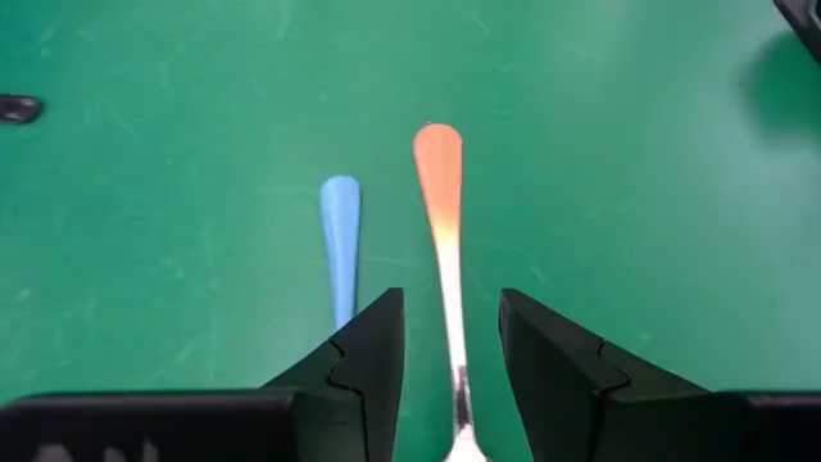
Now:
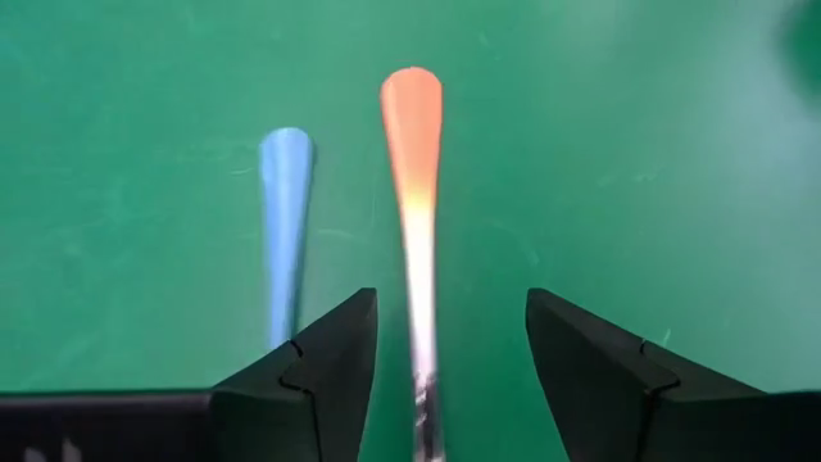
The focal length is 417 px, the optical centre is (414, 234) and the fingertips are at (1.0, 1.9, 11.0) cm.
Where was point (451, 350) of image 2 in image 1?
[478, 349]
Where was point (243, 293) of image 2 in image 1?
[312, 306]
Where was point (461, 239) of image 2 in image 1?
[482, 260]
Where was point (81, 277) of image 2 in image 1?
[186, 294]
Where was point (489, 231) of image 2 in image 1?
[504, 253]
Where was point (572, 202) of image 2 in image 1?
[569, 228]
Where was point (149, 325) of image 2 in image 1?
[240, 331]
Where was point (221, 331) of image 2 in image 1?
[297, 336]
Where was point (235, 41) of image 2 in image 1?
[291, 105]
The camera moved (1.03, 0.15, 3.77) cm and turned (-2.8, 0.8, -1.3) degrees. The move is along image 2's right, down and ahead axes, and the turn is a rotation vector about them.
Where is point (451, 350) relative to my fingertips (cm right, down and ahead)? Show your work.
In image 1: (478, 349)
Lens distortion: small
Corrected for the turn = (478, 349) rotated by (2.8, -0.8, 1.3) degrees = (469, 328)
Shift in y = 328 - 350 = -22 px
Pixels from centre = 328 - 234 = 94 px
Depth = (focal length × move down - pixels from centre × move ahead) / shift = (417 × 0.15 - 94 × 3.77) / (-22) = (62.55 - 354.38) / (-22) = -291.83 / (-22) = 13.3 cm
Right of the camera = (x - centre x) × depth / focal length = (451 - 414) × 13.3 / 417 = 1.2 cm
Down from the camera = (y - centre y) × depth / focal length = (350 - 234) × 13.3 / 417 = 3.7 cm
From the fingertips = (right, down, depth) - fingertips = (1.2, 3.7, 13.3) - (1.0, 1.9, 11.0) = (0.2, 1.8, 2.3) cm
Is that point where the fingertips would close? no
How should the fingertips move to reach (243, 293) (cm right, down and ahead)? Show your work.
In image 1: (312, 306)
Lens distortion: small
Corrected for the turn = (312, 306) rotated by (2.8, -0.8, 1.3) degrees = (305, 283)
Shift in x = 305 - 243 = 62 px
Pixels from centre = 305 - 414 = -109 px
Depth = (focal length × move right - pixels from centre × move ahead) / shift = (417 × 1.03 - (-109) × 3.77) / 62 = (429.51 - (-410.93)) / 62 = 840.44 / 62 = 13.6 cm
Right of the camera = (x - centre x) × depth / focal length = (243 - 414) × 13.6 / 417 = -5.6 cm
Down from the camera = (y - centre y) × depth / focal length = (293 - 234) × 13.6 / 417 = 1.9 cm
From the fingertips = (right, down, depth) - fingertips = (-5.6, 1.9, 13.6) - (1.0, 1.9, 11.0) = (-6.6, 0.0, 2.6) cm
Is that point where the fingertips would close? no
